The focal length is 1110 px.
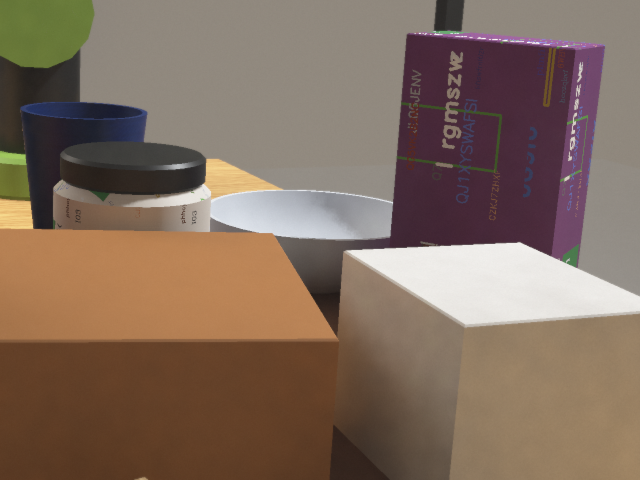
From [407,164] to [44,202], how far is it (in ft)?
0.707

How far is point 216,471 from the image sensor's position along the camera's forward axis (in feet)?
1.353

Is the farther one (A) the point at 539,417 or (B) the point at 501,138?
(B) the point at 501,138

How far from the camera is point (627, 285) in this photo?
3.870 metres

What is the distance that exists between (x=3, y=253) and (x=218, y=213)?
0.889 feet

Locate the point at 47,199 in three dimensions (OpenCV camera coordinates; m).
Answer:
(-0.161, -0.024, 0.655)

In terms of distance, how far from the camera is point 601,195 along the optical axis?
17.970 feet

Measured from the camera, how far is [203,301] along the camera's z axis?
443mm

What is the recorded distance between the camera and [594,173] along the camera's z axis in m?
6.095

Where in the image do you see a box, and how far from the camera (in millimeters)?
(495, 141), 598 millimeters

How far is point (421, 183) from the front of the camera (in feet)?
2.044

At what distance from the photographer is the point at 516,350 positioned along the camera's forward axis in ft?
1.340

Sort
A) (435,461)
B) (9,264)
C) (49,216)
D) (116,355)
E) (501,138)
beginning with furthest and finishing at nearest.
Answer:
(49,216) → (501,138) → (9,264) → (435,461) → (116,355)

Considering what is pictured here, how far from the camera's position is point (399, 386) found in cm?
44.6

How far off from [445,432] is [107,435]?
0.124m

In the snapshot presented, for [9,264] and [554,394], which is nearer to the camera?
[554,394]

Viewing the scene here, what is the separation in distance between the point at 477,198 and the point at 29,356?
297mm

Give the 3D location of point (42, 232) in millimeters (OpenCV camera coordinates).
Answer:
(-133, -4, 534)
